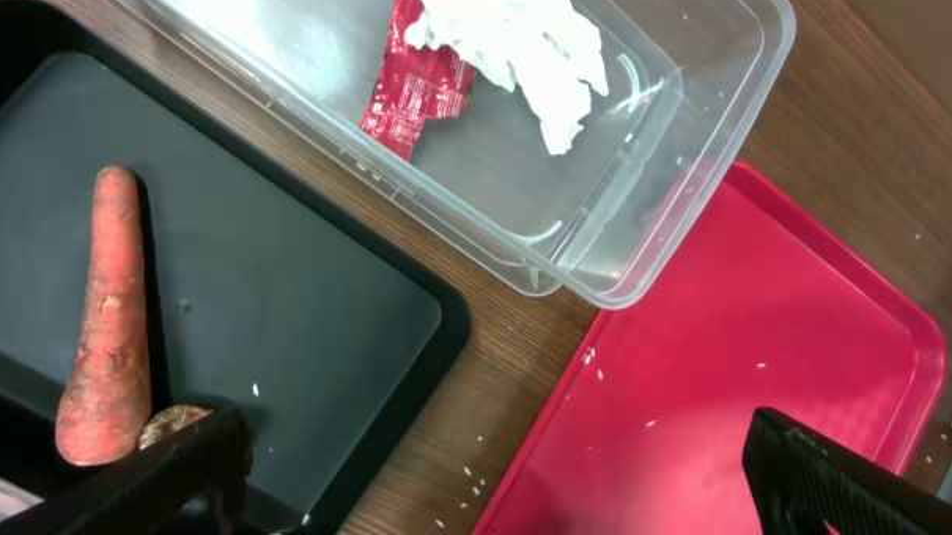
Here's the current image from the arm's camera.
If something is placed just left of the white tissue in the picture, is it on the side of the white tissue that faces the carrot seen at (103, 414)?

yes

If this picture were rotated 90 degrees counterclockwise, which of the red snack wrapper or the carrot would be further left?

the red snack wrapper

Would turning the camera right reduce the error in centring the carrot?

no

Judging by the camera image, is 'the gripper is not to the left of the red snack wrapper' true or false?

true

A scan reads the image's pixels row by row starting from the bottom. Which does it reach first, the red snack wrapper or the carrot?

the carrot

